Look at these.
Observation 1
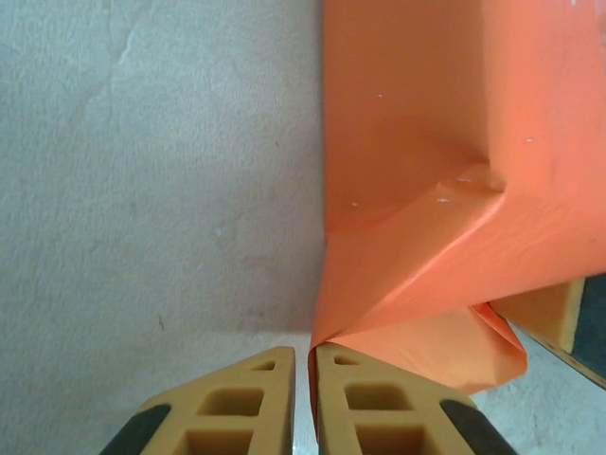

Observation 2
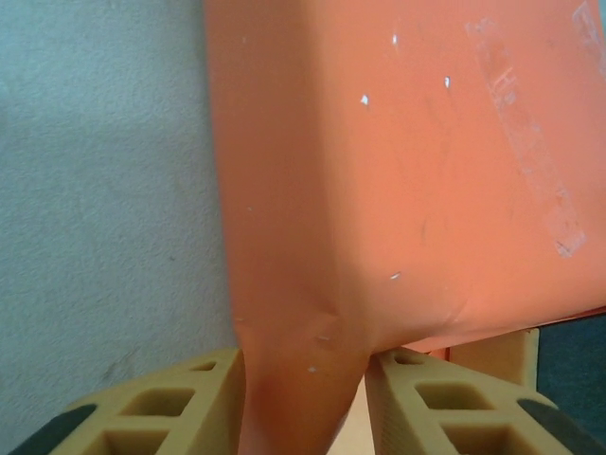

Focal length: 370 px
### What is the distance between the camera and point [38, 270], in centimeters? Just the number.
10.0

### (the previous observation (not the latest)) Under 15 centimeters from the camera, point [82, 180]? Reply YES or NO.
YES

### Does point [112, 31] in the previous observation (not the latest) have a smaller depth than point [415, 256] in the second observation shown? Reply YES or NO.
NO

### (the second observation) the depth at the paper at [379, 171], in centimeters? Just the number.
7.5

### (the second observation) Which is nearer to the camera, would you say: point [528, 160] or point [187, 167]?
point [528, 160]

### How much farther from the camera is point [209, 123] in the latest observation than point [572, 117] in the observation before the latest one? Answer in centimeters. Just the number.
4.2

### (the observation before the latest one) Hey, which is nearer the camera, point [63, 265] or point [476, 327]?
point [63, 265]

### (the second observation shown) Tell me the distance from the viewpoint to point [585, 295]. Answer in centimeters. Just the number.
10.2

